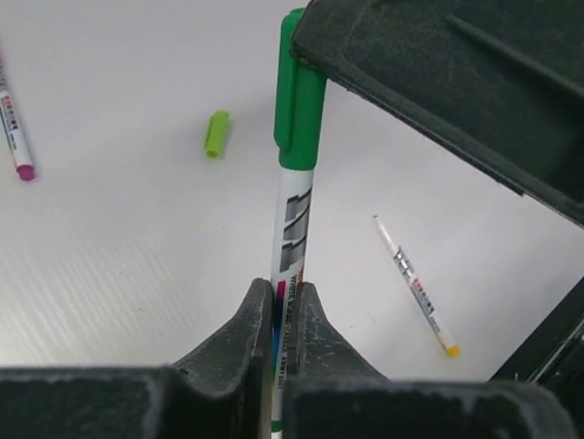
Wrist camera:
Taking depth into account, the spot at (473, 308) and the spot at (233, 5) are 36 centimetres apart.
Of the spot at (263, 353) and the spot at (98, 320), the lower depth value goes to the spot at (263, 353).
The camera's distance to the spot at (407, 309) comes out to 37 centimetres.
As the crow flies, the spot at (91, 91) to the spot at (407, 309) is 30 centimetres.
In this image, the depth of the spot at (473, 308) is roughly 39 centimetres.
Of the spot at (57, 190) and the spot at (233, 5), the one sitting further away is the spot at (233, 5).
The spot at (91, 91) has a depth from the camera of 37 centimetres.
